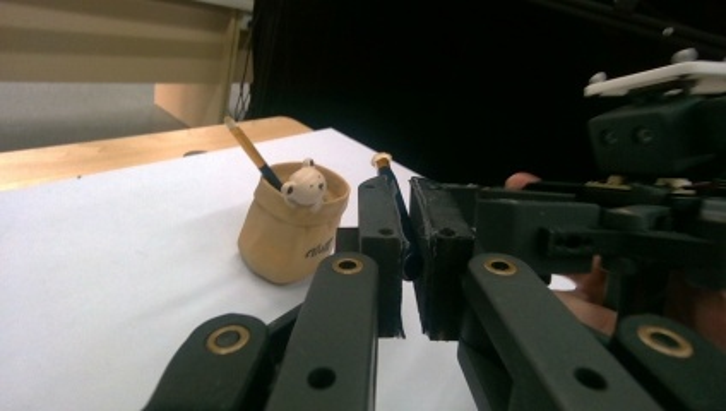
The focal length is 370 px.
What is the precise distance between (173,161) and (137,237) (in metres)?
0.14

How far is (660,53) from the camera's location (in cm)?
87.7

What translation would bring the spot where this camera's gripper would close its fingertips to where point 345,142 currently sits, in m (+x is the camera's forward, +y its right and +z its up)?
(0.510, -0.040, 0.107)

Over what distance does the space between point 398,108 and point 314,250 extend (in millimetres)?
952

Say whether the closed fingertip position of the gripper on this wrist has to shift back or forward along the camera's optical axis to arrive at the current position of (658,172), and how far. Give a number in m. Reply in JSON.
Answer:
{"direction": "forward", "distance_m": 0.046}

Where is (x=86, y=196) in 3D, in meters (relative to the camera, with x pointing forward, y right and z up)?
(0.322, -0.242, 0.009)

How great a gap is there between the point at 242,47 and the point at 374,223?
1.91 metres

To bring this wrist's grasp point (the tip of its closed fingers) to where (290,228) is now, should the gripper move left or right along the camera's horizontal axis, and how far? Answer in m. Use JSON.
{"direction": "left", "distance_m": 0.064}

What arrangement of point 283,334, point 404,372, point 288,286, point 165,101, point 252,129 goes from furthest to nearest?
1. point 165,101
2. point 252,129
3. point 288,286
4. point 404,372
5. point 283,334

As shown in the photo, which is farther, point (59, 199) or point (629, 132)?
point (59, 199)

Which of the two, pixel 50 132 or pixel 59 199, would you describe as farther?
pixel 50 132

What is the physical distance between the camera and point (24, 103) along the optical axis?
177.9cm

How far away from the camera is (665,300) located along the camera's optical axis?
0.543 feet

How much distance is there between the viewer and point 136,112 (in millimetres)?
2042

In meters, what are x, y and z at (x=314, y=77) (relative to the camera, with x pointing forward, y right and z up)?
(1.345, -0.176, 0.464)

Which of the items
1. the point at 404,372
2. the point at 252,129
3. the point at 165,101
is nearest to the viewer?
the point at 404,372

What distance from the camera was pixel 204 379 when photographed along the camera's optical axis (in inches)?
2.05

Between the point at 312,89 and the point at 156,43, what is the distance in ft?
2.28

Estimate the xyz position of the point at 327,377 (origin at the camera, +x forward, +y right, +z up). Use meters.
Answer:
(0.051, -0.005, -0.024)

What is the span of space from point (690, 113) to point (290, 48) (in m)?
1.41

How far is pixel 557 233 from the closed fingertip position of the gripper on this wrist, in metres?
0.06

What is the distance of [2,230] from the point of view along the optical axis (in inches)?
10.46

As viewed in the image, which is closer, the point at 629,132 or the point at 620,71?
the point at 629,132

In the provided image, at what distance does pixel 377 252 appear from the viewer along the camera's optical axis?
8.5cm

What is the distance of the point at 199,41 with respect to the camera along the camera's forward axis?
162.1cm

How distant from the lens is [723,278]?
5.11 inches

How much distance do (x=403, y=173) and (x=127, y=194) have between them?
0.37m
